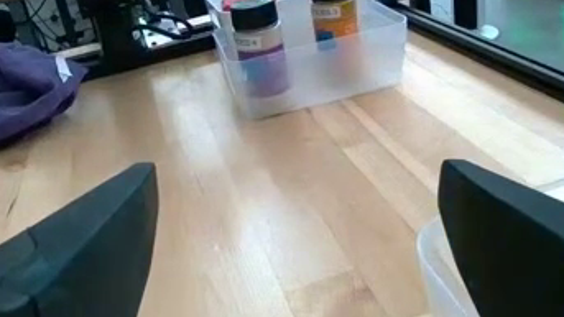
Relative to my fingers, the white bin at (339, 68) is on my right.
For the fingertips to be even with the black cap at (252, 12), the arm must advance 404 mm.
The fingertips would draw even with the white bin at (339, 68) after a forward move of 417 mm.
Compared with the fingertips, the black cap at (252, 12) sits off to the side by 4 mm to the left.
